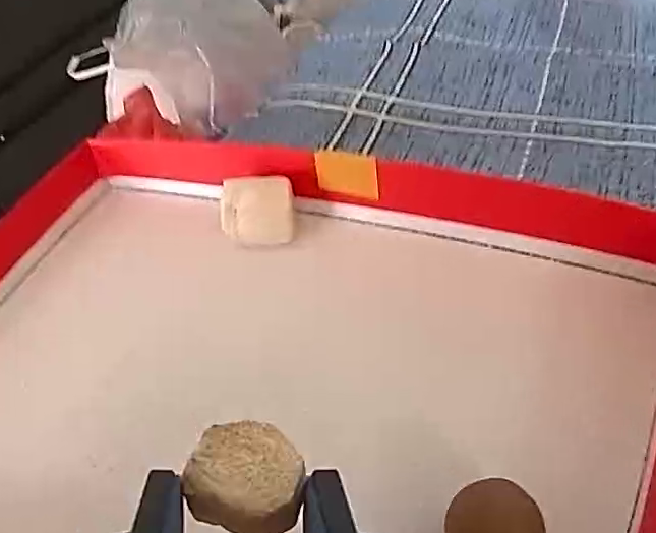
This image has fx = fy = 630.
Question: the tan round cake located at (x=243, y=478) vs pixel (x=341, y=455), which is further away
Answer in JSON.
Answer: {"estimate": "pixel (x=341, y=455)"}

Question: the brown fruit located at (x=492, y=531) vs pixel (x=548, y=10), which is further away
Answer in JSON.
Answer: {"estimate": "pixel (x=548, y=10)"}

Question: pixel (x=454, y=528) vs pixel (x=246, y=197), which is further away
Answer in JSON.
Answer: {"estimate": "pixel (x=246, y=197)"}

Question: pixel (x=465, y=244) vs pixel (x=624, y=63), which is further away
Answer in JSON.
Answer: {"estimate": "pixel (x=624, y=63)"}

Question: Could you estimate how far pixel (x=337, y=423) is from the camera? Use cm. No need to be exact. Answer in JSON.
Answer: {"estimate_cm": 17}

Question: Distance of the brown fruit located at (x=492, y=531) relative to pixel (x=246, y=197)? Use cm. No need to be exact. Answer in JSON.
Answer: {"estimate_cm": 14}

